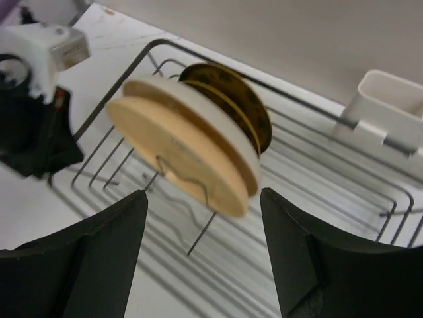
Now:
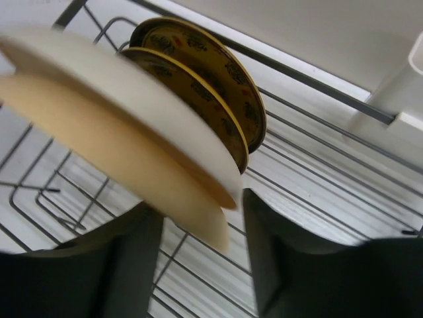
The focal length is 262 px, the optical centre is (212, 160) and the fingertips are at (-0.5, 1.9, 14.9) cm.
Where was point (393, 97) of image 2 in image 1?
[354, 111]
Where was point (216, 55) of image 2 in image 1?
[238, 85]
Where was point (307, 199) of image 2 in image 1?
[307, 191]
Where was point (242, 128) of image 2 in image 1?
[257, 135]
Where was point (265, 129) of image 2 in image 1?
[271, 136]
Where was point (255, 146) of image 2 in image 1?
[265, 148]
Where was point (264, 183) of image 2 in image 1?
[274, 179]
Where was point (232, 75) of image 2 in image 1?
[249, 98]
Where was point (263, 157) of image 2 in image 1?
[272, 159]
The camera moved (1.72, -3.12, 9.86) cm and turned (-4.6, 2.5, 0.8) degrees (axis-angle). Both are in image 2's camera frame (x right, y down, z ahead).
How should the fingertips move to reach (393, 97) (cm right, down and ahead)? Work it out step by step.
In image 1: (354, 111)
Lens distortion: small
Corrected for the turn = (354, 111) rotated by (4.6, -2.5, -0.8) degrees = (341, 88)
Parallax in x = 341 − 393 = -52 px
Pixels from centre = 341 − 212 = 129 px
Depth = (focal length × move right − pixels from centre × move ahead) ÷ parallax = (262 × 1.72 − 129 × 9.86) ÷ (-52) = (450.64 − 1271.94) ÷ (-52) = -821.3 ÷ (-52) = 15.8 cm
Right of the camera ≈ 11.1 cm
Down from the camera ≈ -3.9 cm
Offset = (right, down, depth) − fingertips = (11.1, -3.9, 15.8) − (-0.5, 1.9, 14.9) = (11.6, -5.8, 0.9) cm
Would closing now pinch that exact spot? no
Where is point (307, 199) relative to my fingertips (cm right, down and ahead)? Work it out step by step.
In image 1: (307, 191)
Lens distortion: small
Corrected for the turn = (307, 191) rotated by (4.6, -2.5, -0.8) degrees = (294, 168)
Parallax in y = 168 − 199 = -31 px
Pixels from centre = 168 − 160 = 8 px
Depth = (focal length × move down − pixels from centre × move ahead) ÷ parallax = (262 × (-3.12) − 8 × 9.86) ÷ (-31) = (-817.44 − 78.88) ÷ (-31) = -896.32 ÷ (-31) = 28.9 cm
Right of the camera = (x − centre x) × depth ÷ focal length = (307 − 212) × 28.9 ÷ 262 = 10.5 cm
Down from the camera = (y − centre y) × depth ÷ focal length = (199 − 160) × 28.9 ÷ 262 = 4.3 cm
Offset = (right, down, depth) − fingertips = (10.5, 4.3, 28.9) − (-0.5, 1.9, 14.9) = (11.0, 2.4, 14.0) cm
Would closing now pinch that exact spot? no
